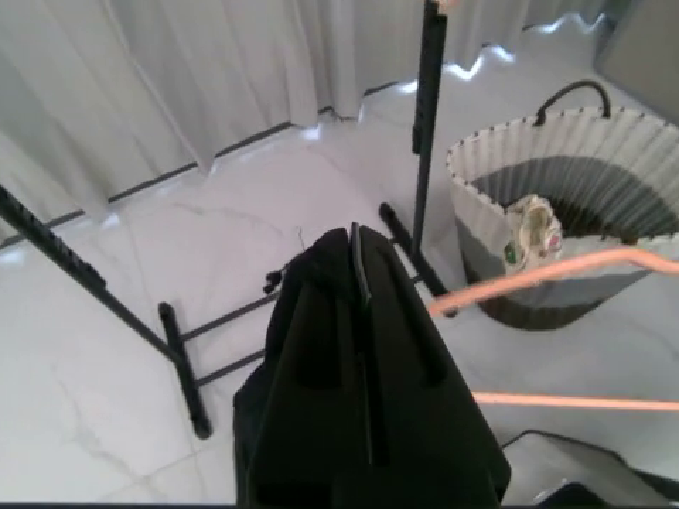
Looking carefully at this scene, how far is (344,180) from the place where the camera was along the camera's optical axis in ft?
5.042

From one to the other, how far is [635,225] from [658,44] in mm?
770

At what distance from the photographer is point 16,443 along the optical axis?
114.4 centimetres

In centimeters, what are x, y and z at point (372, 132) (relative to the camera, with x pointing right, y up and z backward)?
(11.7, 43.4, -164.5)

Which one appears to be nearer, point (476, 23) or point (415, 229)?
point (415, 229)

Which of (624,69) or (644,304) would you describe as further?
(624,69)

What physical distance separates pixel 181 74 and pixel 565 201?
3.704 feet

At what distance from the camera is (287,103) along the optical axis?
5.259 feet

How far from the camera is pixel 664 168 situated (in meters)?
0.992

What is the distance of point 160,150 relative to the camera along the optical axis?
1.507 meters

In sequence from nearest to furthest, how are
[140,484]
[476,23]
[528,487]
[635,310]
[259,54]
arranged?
[528,487]
[140,484]
[635,310]
[259,54]
[476,23]

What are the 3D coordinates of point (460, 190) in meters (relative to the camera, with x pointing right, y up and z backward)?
(0.242, 0.129, -0.939)

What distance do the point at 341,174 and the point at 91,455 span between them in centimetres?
109.6

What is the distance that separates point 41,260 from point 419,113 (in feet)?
4.205

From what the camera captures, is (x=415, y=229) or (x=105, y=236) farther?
(x=105, y=236)

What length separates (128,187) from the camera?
5.068 ft

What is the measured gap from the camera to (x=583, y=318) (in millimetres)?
1232

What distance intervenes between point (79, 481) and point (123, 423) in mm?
162

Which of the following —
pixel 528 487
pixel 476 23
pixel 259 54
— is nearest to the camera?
pixel 528 487

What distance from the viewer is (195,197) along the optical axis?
60.51 inches

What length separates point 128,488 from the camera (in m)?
1.078

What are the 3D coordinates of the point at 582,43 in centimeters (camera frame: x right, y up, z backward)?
(92.4, 80.9, -180.6)

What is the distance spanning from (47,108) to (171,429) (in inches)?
37.40
